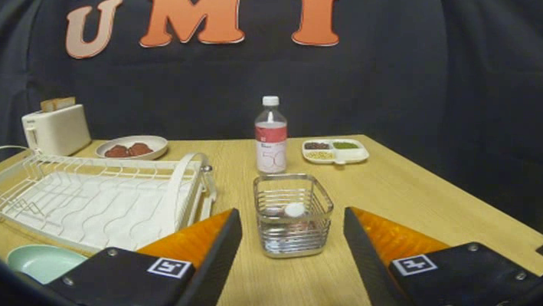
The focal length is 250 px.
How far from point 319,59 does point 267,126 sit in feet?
1.330

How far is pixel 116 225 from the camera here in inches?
11.46

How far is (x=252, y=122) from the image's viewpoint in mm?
760

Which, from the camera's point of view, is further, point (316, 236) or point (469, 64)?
point (469, 64)

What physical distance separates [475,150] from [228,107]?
2.842 feet

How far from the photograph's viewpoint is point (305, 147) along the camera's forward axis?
62.8cm

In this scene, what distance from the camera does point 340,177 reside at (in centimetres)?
48.4

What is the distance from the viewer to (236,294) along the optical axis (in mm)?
211

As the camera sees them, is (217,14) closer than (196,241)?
No

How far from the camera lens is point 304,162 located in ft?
1.859

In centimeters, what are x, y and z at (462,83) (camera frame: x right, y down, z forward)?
(68.1, -26.3, 66.8)

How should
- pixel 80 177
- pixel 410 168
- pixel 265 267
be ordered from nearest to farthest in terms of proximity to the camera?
pixel 265 267, pixel 80 177, pixel 410 168

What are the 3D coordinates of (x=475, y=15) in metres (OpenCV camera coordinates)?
(0.713, -0.522, 0.519)

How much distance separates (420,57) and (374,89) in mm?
230

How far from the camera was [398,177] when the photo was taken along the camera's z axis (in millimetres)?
463

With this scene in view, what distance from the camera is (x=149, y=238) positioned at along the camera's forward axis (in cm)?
27.7

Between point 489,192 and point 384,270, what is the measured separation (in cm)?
93.1

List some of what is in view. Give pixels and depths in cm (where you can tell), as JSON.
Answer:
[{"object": "wooden table", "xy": [439, 208], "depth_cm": 33.1}, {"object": "pale green plate", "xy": [44, 261]}, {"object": "white dish rack", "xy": [90, 199], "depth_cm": 34.2}, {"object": "divided tray", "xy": [335, 149], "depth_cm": 59.7}, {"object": "clear bottle", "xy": [270, 136]}, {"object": "small wire basket", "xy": [292, 214]}]
